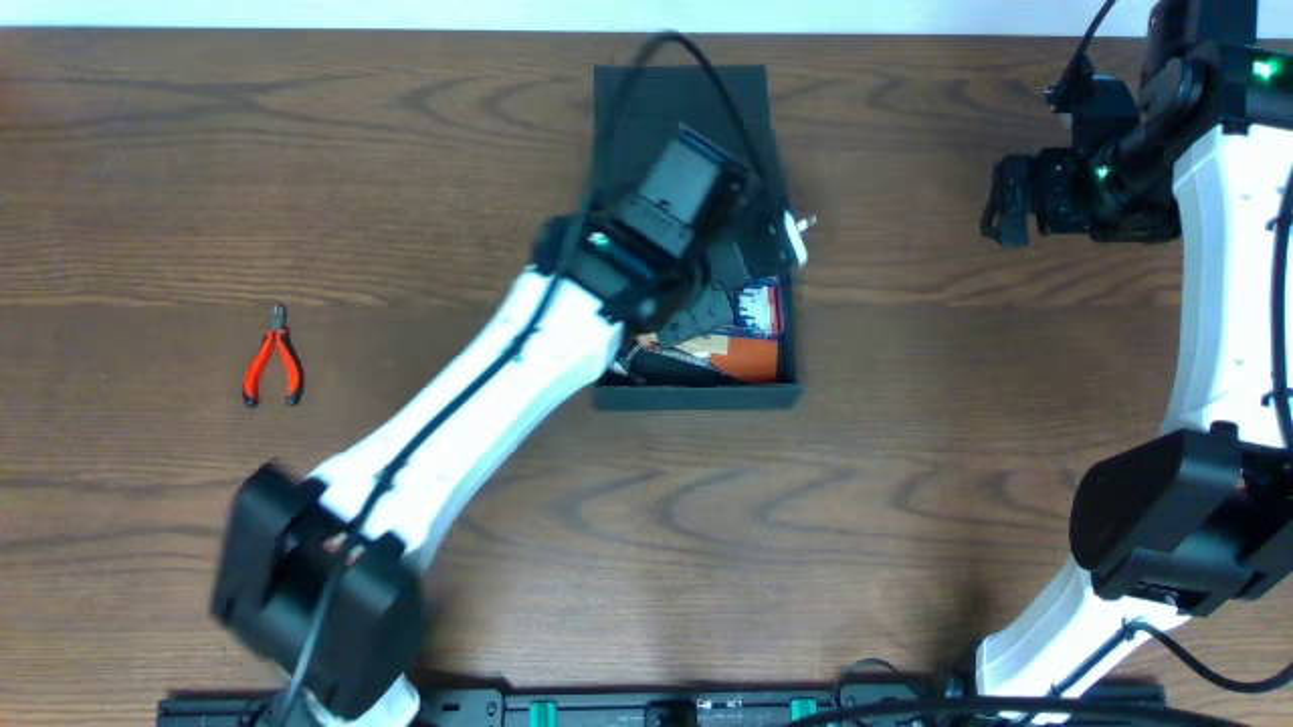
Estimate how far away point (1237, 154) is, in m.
0.493
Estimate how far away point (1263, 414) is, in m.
0.453
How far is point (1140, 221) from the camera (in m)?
0.684
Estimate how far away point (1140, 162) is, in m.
0.604
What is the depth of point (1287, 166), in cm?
49.0
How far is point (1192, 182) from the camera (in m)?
0.520
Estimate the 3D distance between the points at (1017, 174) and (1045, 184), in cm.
2.7
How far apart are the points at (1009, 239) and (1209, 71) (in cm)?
20.1
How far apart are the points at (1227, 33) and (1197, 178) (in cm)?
12.7
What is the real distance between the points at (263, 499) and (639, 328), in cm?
22.6
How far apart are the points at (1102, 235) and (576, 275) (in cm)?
42.2
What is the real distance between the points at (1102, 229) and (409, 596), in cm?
55.3
